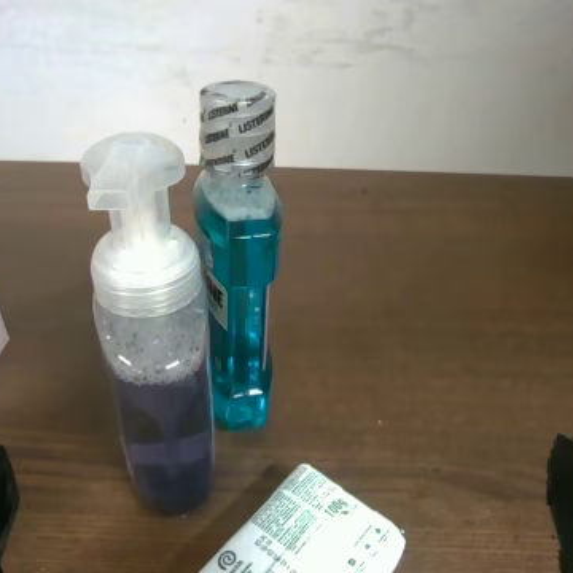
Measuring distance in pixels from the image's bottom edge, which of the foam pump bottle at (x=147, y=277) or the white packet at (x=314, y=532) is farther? the foam pump bottle
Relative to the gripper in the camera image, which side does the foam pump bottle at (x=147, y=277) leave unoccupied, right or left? right
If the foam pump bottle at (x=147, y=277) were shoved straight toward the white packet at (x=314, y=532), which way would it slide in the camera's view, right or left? right
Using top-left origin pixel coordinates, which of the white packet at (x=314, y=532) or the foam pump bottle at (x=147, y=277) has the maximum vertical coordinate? the white packet
